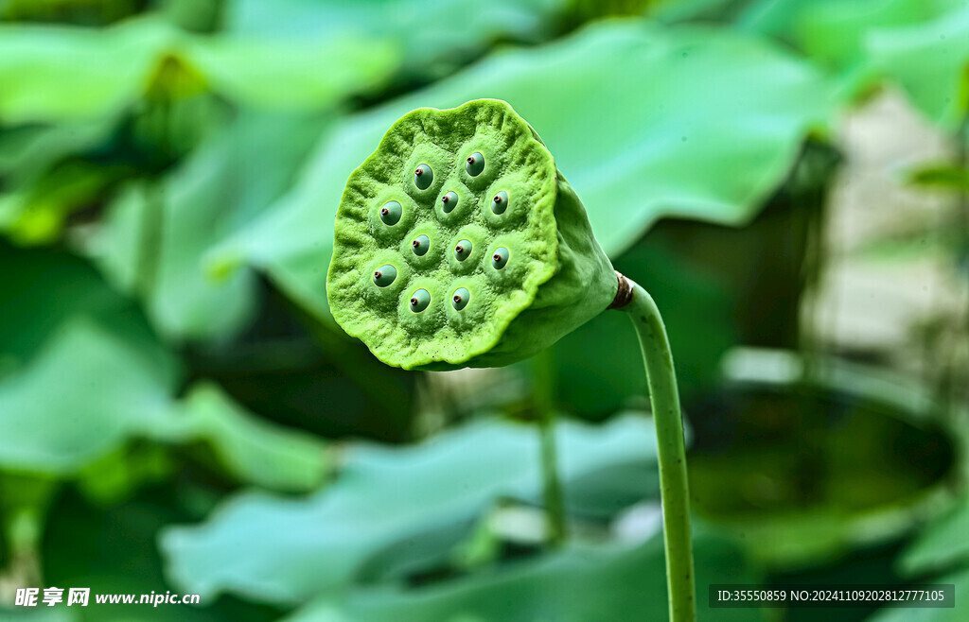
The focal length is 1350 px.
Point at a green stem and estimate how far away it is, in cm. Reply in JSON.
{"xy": [549, 446], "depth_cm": 72.6}
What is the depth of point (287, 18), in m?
1.030
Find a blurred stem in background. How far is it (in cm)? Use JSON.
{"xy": [152, 204], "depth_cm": 99.6}
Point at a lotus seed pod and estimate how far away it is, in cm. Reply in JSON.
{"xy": [463, 245], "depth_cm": 41.5}
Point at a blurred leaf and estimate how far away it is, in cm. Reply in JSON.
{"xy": [592, 137], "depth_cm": 71.7}
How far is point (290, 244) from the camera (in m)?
0.691
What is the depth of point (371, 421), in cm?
98.3
